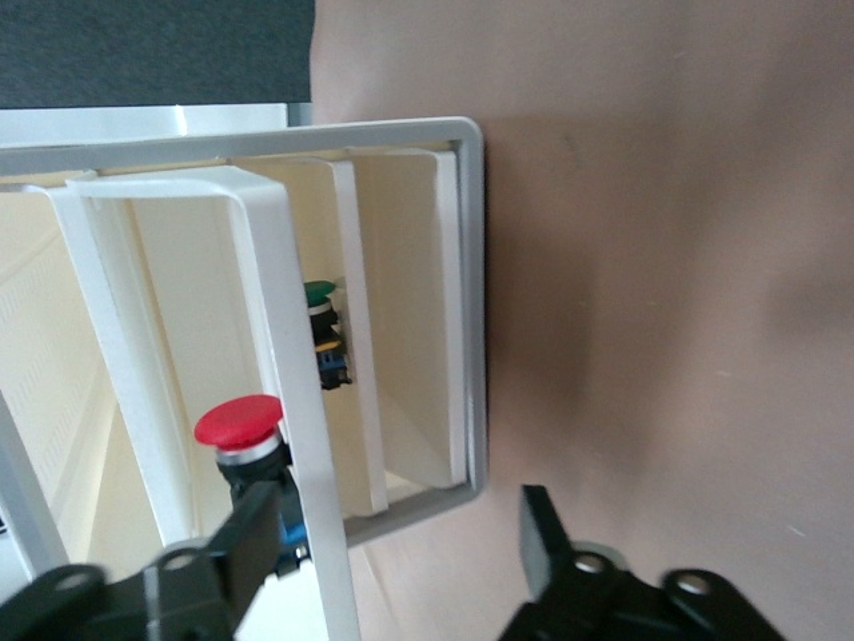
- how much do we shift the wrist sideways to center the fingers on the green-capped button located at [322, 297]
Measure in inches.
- left: 2.7 inches
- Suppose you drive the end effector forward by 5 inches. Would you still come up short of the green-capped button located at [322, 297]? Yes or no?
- yes
